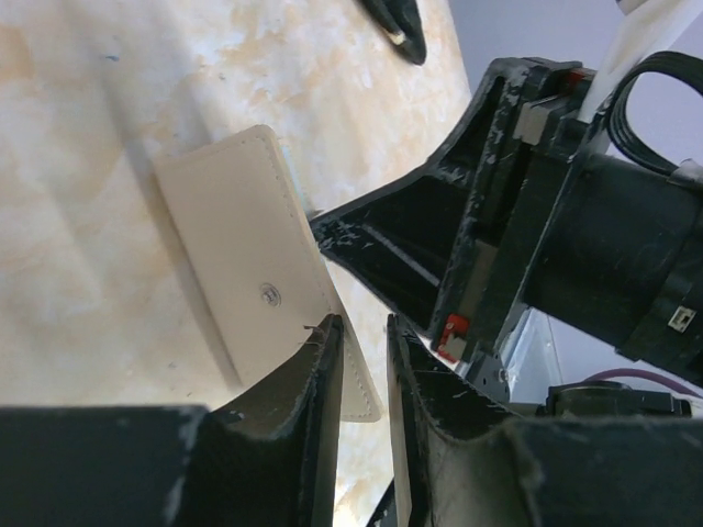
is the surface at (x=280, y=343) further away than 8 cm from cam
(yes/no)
Yes
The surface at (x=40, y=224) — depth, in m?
About 0.155 m
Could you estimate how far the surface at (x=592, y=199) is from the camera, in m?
About 0.137 m
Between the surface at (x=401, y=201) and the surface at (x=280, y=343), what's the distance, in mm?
About 71 mm
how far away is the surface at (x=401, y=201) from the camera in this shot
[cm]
About 18.4 cm
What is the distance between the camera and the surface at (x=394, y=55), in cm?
About 36.7 cm
